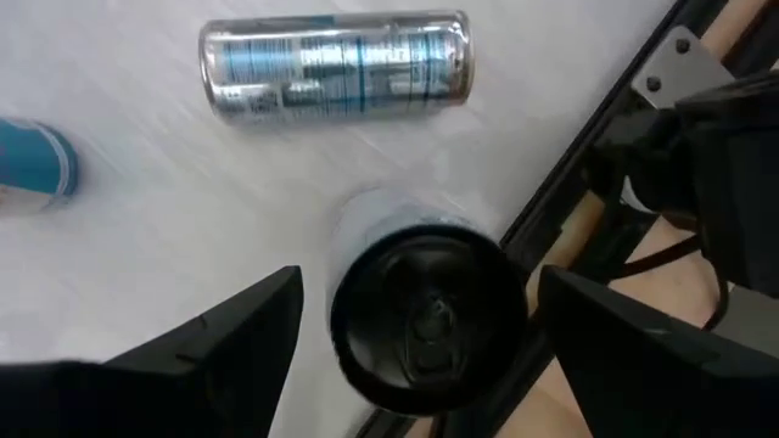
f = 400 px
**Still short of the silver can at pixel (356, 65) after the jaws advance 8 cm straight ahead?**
yes

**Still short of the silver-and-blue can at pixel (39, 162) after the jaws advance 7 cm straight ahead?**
yes

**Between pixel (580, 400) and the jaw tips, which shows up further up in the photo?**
the jaw tips

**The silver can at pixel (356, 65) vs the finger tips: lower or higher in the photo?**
higher

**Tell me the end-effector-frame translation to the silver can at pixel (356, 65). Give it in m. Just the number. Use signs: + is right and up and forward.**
[-0.027, 0.059, 0.119]

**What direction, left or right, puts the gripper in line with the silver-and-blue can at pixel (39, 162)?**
left

